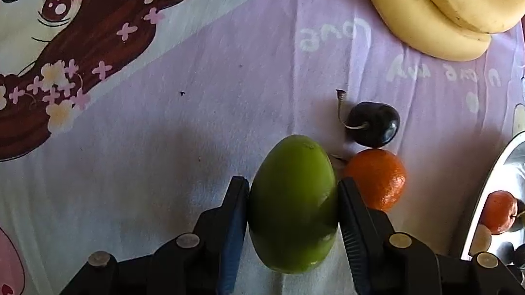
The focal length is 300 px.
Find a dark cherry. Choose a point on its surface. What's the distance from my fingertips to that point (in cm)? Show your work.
Where the fingertips would meet: at (289, 187), depth ~ 13.1 cm
Dark cherry: at (381, 118), depth ~ 15.6 cm
Forward = object depth - fingertip depth = 15.6 - 13.1 = 2.5 cm
Right of the fingertips ~ 5.0 cm
Down from the fingertips ~ -3.0 cm
Total distance = sqrt(forward**2 + right**2 + down**2) = sqrt(2.5**2 + 5.0**2 + (-3.0)**2) = 6.3 cm
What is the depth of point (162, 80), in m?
0.140
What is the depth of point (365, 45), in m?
0.187
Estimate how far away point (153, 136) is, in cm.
13.4
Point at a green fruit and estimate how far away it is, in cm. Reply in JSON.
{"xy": [292, 201], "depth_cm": 10.8}
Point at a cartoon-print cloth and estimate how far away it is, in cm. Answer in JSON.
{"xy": [95, 63], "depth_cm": 12.8}
